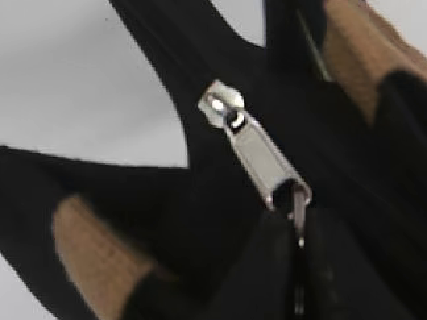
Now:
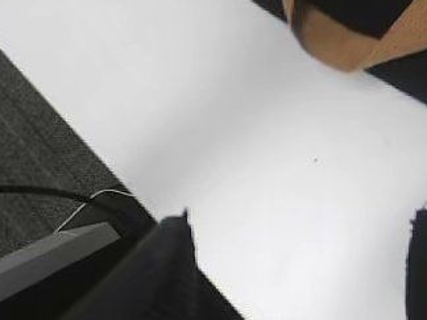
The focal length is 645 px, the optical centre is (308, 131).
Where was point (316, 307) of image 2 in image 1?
out of view
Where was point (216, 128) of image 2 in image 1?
out of view
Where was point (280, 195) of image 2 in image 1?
out of view
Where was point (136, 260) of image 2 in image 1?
on the gripper
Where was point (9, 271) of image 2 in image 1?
out of view
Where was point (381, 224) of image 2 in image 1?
out of view
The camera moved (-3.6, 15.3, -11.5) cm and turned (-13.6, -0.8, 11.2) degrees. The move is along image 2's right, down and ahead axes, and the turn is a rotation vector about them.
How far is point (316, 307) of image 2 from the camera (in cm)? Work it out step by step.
Same point in image 1: out of view, so can't triangulate
Depth ~ 38.7 cm
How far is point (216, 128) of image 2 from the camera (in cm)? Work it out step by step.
Same point in image 1: out of view, so can't triangulate
Depth ~ 42.1 cm
